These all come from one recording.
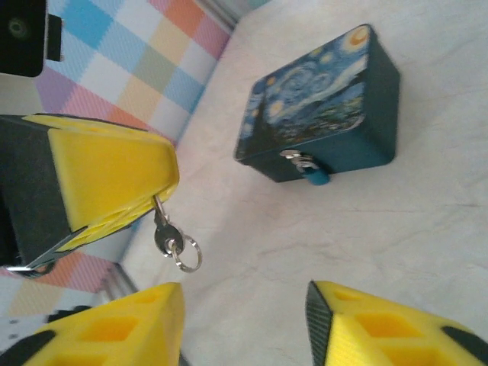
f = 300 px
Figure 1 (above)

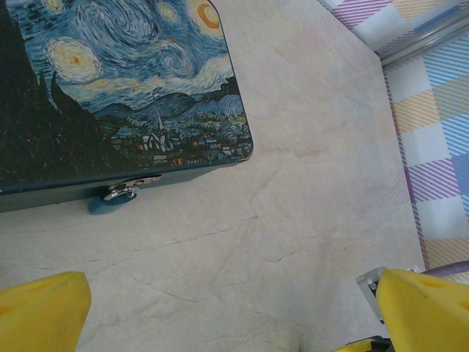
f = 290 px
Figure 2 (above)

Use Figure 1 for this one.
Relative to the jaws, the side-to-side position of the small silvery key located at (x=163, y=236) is 1.2 inches left.
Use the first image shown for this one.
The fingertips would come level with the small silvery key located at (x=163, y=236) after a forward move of 1.1 inches.
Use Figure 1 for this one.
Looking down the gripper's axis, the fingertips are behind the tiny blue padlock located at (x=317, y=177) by 9.6 inches.
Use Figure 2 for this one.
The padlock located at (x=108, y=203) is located 4.7 inches from the end effector's fingertips.
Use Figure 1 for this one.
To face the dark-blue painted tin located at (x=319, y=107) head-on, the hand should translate 3.0 inches right and 0.3 inches up.
